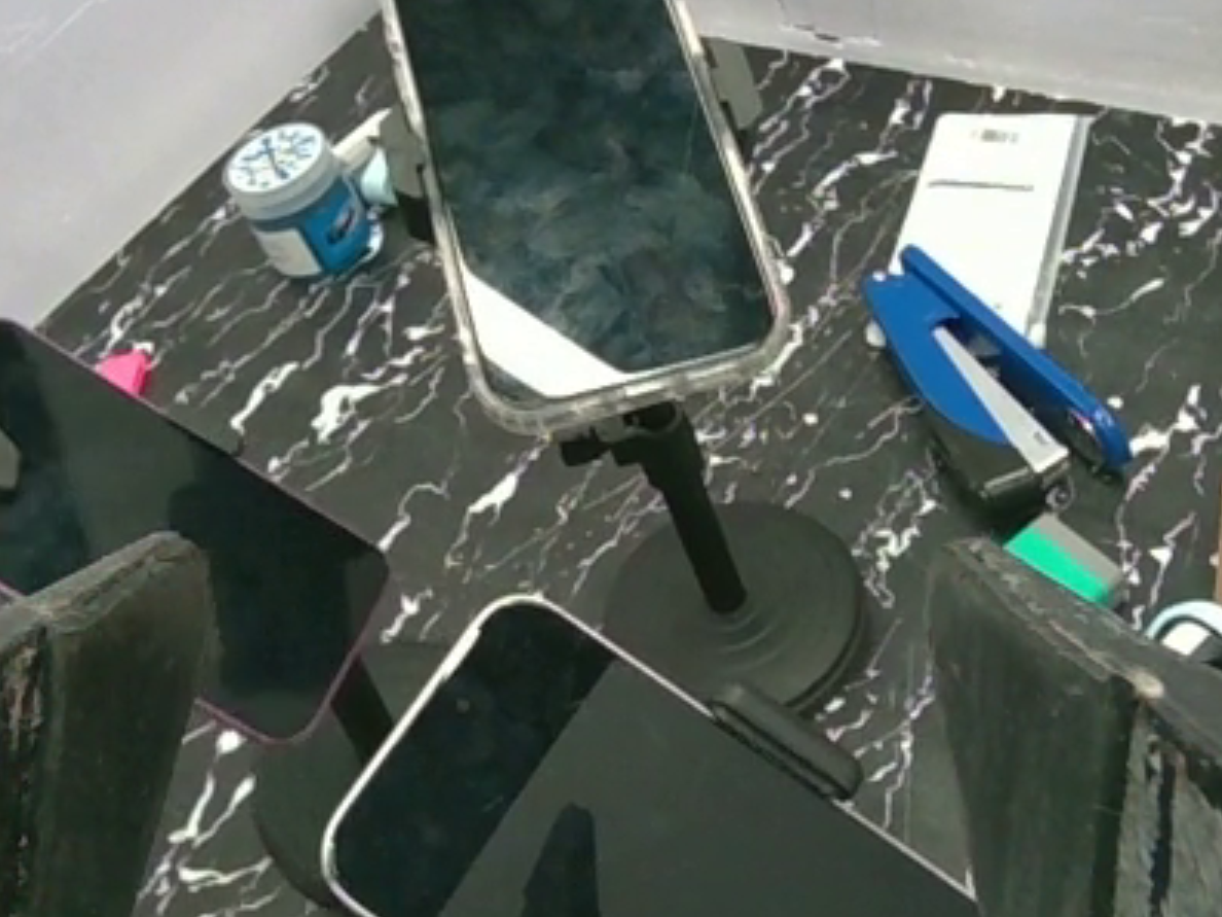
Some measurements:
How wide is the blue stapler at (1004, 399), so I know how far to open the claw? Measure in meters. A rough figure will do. 0.06 meters.
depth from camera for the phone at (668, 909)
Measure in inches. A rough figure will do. 10 inches.
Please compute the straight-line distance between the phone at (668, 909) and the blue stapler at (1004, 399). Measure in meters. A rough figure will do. 0.37 meters.
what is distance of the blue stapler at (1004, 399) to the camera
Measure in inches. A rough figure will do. 23 inches.
